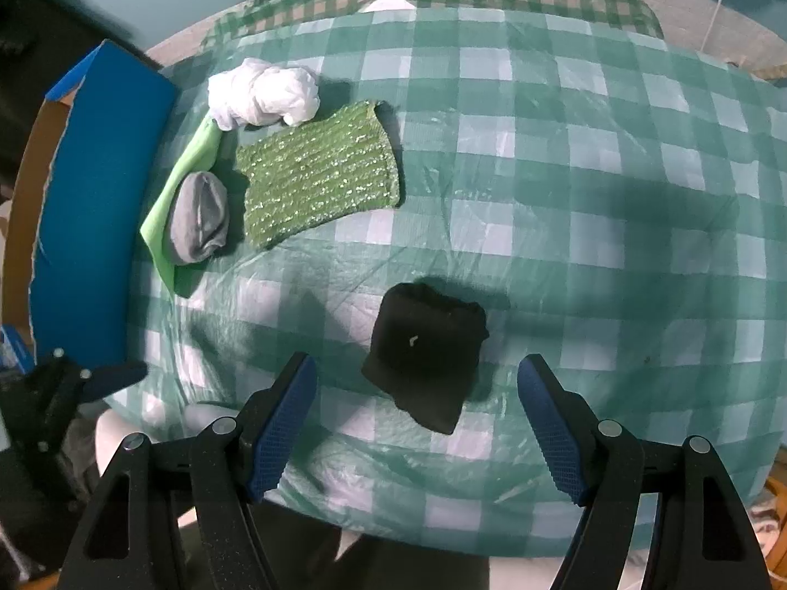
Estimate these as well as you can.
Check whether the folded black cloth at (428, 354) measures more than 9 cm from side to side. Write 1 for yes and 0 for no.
0
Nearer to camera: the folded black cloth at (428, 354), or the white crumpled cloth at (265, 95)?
Pretty sure it's the folded black cloth.
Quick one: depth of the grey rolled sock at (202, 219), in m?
I'd estimate 0.182 m.
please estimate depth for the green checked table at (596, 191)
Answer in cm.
17.2 cm from the camera.
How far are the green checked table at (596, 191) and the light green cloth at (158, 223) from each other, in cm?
Around 27.1 cm.
